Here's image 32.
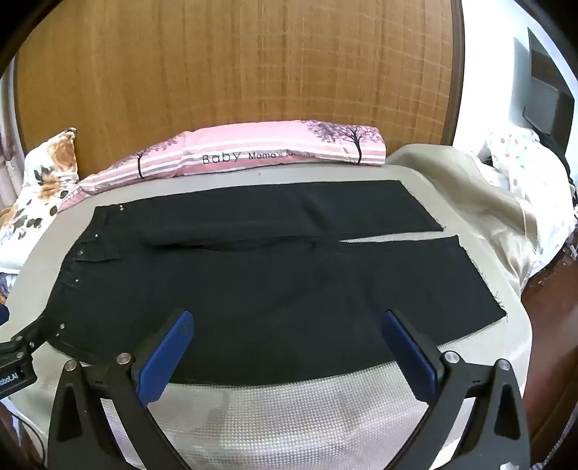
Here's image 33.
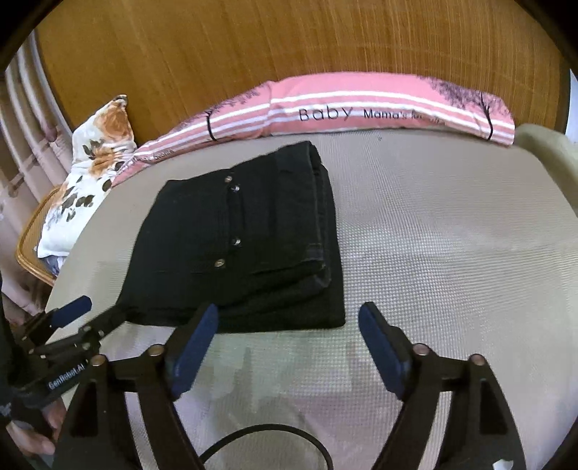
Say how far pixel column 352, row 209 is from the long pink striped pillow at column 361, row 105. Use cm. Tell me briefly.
roughly 21.5 centimeters

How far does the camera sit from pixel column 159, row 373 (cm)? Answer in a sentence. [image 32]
That's 6.7 centimeters.

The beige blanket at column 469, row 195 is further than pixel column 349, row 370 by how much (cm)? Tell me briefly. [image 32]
30.7 centimeters.

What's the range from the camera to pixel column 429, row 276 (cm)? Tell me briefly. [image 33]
Close to 17.8 centimeters.

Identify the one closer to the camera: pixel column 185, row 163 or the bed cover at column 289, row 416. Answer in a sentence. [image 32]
The bed cover at column 289, row 416 is nearer the lens.

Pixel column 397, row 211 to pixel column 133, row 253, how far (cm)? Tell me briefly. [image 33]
About 34.0 centimeters apart.

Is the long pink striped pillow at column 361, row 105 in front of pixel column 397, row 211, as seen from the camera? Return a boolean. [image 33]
False

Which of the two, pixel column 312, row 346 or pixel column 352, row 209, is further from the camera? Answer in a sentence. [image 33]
Pixel column 352, row 209 lies farther out.

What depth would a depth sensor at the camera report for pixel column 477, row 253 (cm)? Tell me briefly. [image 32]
31.3 centimeters or so.

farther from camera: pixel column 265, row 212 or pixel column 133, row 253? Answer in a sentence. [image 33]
It's pixel column 133, row 253.

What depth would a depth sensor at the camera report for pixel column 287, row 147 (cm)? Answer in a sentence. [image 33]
It's about 22.4 centimeters away.

